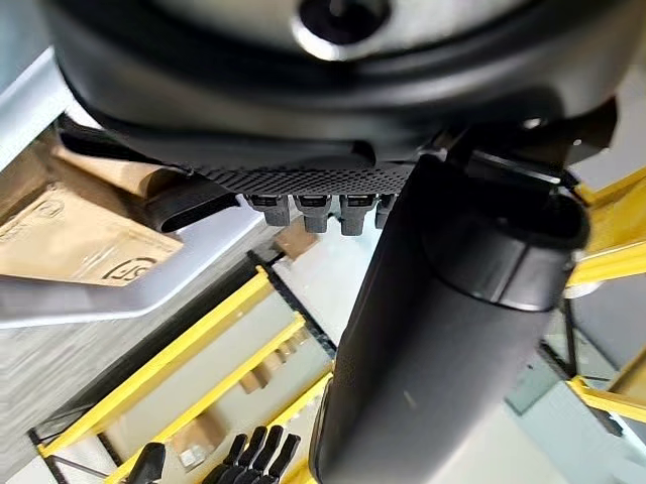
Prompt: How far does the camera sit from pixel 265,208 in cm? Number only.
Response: 14.2

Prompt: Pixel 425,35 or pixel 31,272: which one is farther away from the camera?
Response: pixel 31,272

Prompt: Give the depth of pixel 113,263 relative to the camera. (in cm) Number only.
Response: 49.1

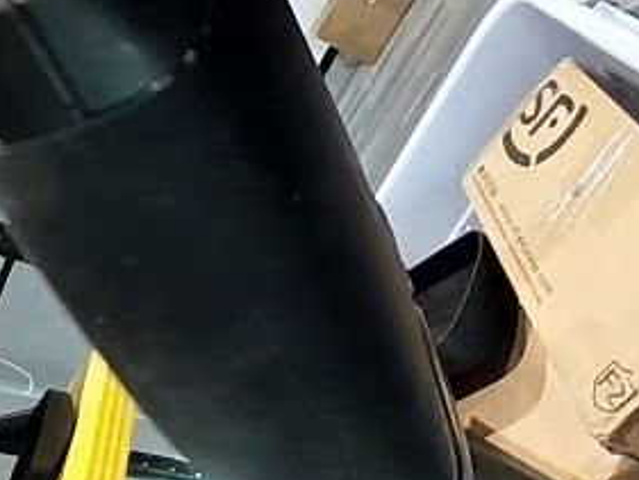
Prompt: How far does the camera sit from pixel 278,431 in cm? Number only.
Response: 7.5

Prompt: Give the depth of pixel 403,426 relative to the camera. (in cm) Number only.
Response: 8.2

